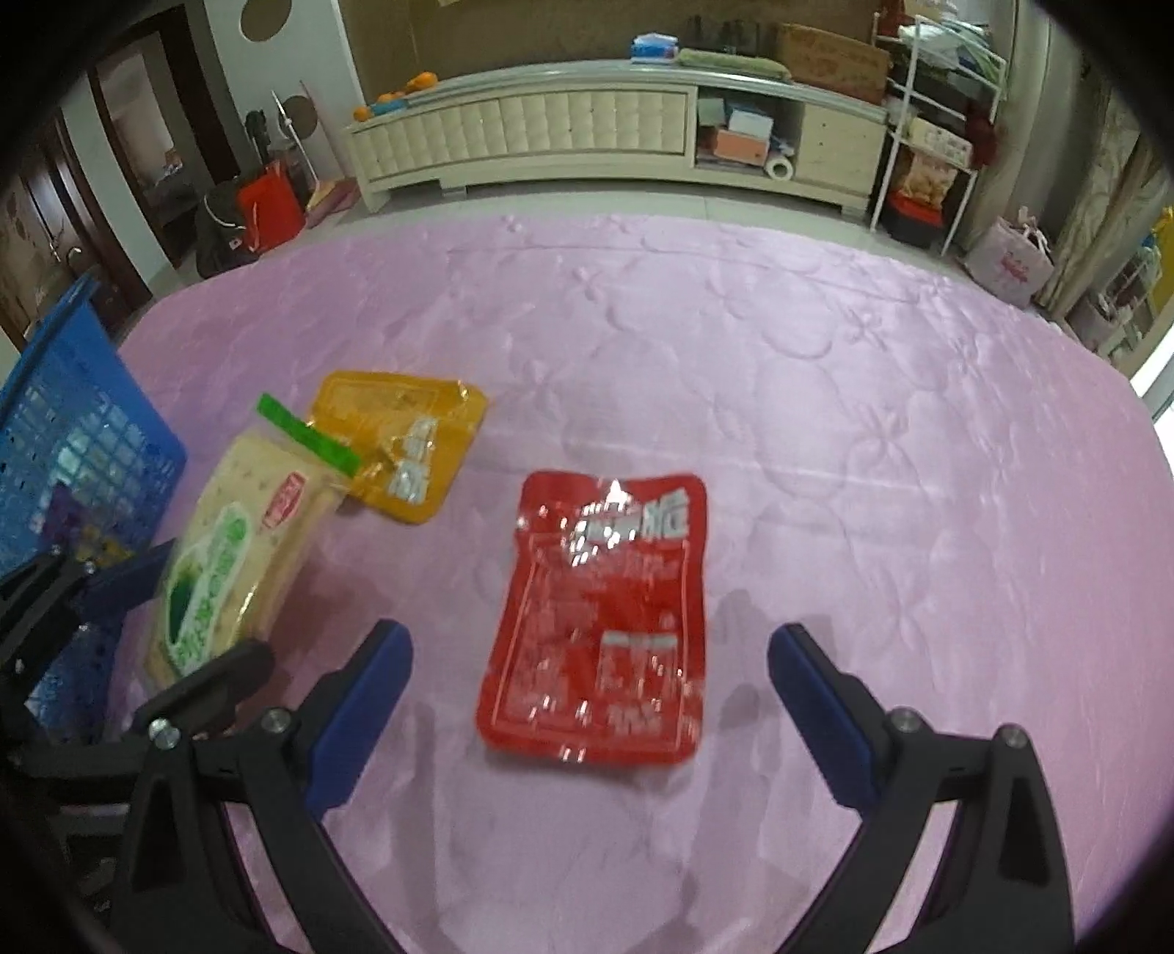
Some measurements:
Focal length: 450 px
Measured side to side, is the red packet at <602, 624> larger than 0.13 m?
no
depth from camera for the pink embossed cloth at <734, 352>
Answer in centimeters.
18.7 cm
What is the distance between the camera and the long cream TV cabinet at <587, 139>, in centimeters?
99.8 cm
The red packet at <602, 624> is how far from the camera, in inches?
5.1 in
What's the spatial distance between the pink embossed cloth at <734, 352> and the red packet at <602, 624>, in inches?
5.2 in
